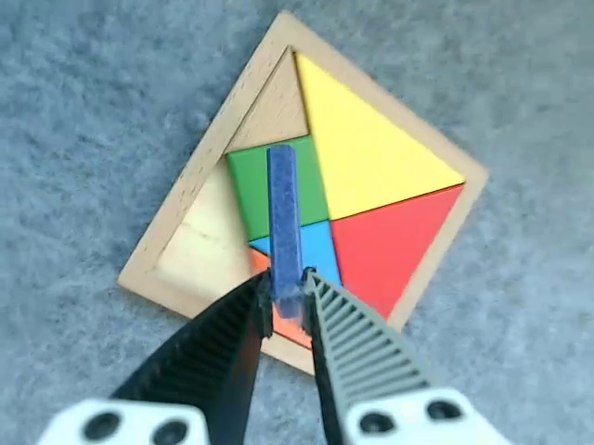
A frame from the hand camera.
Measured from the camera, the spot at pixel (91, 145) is 0.154m away.
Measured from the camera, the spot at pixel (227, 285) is 0.174m away.
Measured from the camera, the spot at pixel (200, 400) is 0.082m away.
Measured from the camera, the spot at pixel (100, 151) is 0.156m away.
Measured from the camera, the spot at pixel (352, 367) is 0.088m away.
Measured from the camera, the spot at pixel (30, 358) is 0.157m away.
